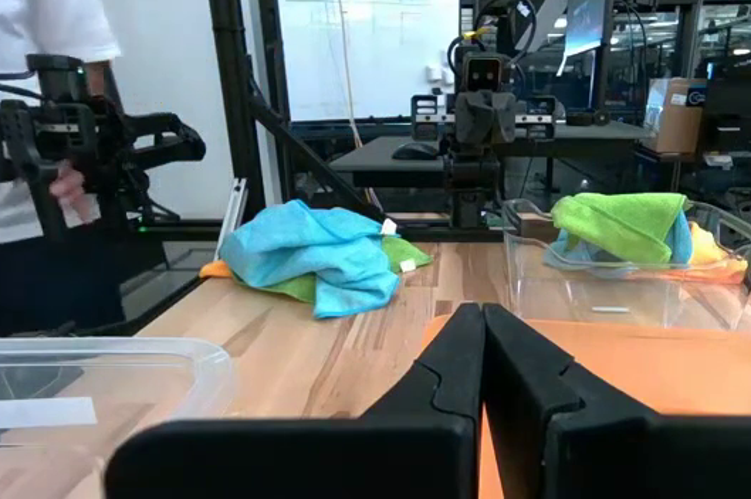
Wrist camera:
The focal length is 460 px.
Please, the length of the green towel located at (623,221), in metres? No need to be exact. 0.10 metres.
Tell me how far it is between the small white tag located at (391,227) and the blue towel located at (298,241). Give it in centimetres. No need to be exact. 18 centimetres.
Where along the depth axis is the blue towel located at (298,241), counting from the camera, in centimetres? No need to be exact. 53 centimetres.
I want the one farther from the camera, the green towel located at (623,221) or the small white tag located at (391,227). The small white tag.
